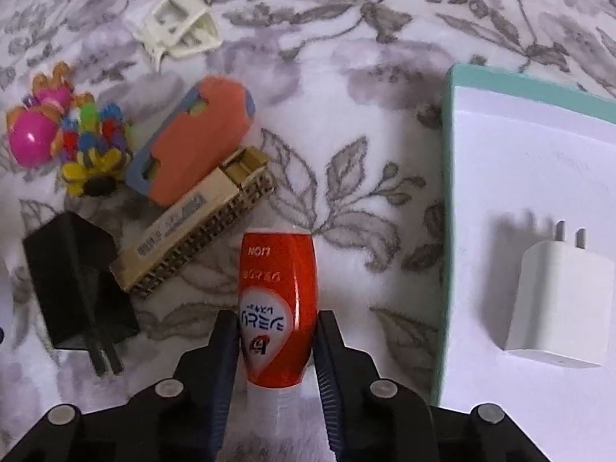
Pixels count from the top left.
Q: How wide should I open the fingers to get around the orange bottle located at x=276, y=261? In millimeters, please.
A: 23 mm
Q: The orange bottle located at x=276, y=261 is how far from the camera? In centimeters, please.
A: 11.0 cm
